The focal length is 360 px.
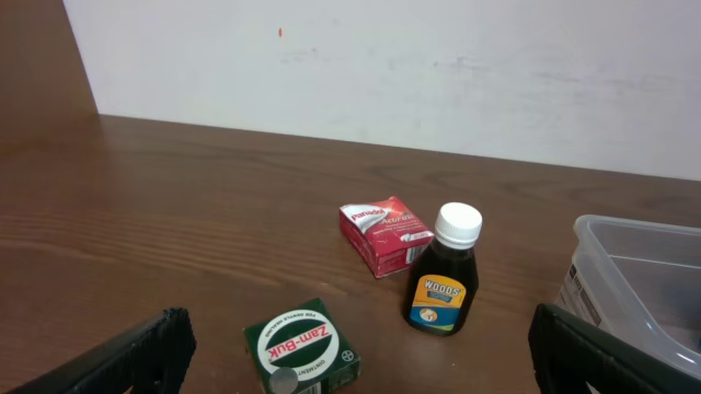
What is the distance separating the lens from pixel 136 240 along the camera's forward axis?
0.366 meters

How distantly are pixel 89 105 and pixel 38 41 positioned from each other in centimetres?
12.5

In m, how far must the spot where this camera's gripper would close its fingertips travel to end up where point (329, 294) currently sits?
0.233

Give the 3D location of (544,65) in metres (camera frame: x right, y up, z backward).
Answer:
(0.279, 0.193, -0.514)

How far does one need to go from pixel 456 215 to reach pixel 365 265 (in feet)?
0.456

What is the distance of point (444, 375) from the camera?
10.25 inches

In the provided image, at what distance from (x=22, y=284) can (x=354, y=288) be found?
29.0 centimetres

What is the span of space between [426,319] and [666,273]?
202 mm

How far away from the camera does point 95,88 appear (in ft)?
2.060

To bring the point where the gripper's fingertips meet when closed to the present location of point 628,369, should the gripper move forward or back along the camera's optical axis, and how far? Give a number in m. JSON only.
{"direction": "back", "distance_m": 0.033}

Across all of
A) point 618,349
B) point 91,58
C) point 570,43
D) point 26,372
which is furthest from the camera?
point 91,58

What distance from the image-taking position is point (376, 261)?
0.333 metres

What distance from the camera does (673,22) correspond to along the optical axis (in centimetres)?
46.8

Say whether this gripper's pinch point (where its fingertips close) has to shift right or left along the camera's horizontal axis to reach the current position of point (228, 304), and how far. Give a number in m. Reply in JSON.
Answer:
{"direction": "left", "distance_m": 0.106}

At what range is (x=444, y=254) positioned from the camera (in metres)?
0.250

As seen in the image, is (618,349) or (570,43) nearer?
(618,349)

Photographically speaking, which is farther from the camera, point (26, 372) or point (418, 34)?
point (418, 34)

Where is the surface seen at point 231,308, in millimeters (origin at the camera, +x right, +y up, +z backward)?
(-103, -93, -300)

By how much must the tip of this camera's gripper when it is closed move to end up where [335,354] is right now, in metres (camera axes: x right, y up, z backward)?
(-0.011, -0.073, -0.147)

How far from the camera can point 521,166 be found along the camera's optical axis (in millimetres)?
581

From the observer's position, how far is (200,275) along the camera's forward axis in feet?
1.083

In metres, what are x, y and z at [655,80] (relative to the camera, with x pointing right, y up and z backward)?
(0.435, 0.169, -0.506)

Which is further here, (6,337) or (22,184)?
(22,184)

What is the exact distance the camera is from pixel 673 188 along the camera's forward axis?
21.69 inches

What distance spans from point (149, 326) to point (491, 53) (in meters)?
0.555

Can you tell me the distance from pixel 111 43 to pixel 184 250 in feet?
1.457

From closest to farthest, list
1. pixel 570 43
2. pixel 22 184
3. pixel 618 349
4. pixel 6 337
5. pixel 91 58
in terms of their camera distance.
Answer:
1. pixel 618 349
2. pixel 6 337
3. pixel 22 184
4. pixel 570 43
5. pixel 91 58
